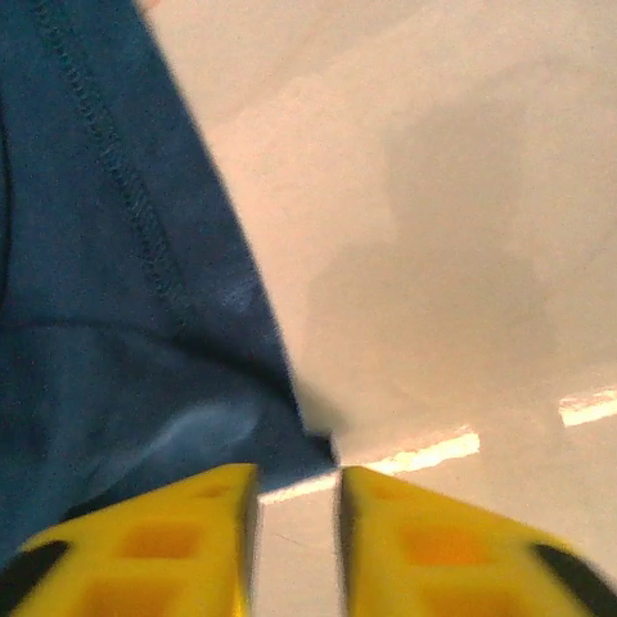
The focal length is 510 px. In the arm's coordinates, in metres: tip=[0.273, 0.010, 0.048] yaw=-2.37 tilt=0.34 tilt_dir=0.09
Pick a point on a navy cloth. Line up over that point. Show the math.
Navy cloth: pixel (84, 356)
Where the gripper would land: (336, 407)
Offset right in the image ≈ -0.067 m
Offset up in the image ≈ 0.010 m
Image right, in the arm's axes = (cos(yaw), sin(yaw)) = (cos(-2.37), sin(-2.37)) = (-0.717, -0.697)
Image up, in the arm's axes = (-sin(yaw), cos(yaw)) = (0.697, -0.717)
Move = offset right * image right + offset up * image up = -0.067 * (-0.717, -0.697) + 0.010 * (0.697, -0.717) = (0.055, 0.040) m
New position = tip + move = (0.273, 0.010) + (0.055, 0.040) = (0.328, 0.050) m
Length of the move = sqrt(0.055^2 + 0.040^2) = 0.068 m
Already lined up (within 0.02 m)? 0.068 >= 0.02, so no
